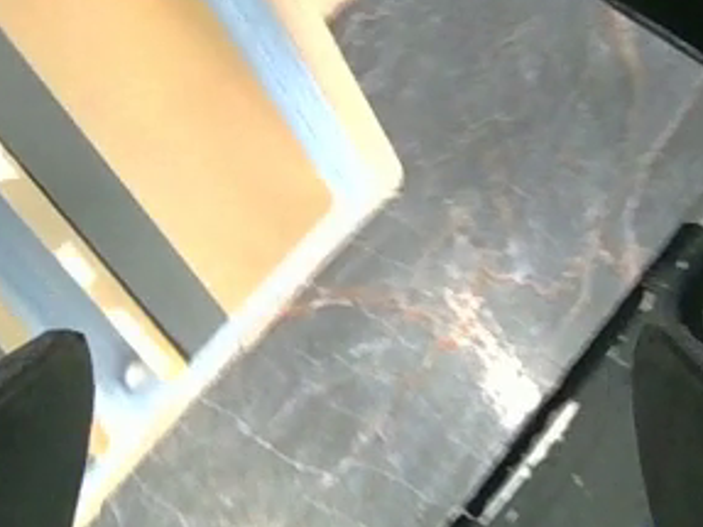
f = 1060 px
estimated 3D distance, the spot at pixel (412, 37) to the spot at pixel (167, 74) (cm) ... 6.9
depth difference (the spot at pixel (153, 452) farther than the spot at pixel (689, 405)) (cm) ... 10.5
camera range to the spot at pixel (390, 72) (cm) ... 25.0
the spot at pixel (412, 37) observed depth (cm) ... 25.3
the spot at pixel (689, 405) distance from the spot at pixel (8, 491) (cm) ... 7.5
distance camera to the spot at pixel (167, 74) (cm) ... 21.0
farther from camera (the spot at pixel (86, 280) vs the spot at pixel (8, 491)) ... spot at pixel (86, 280)
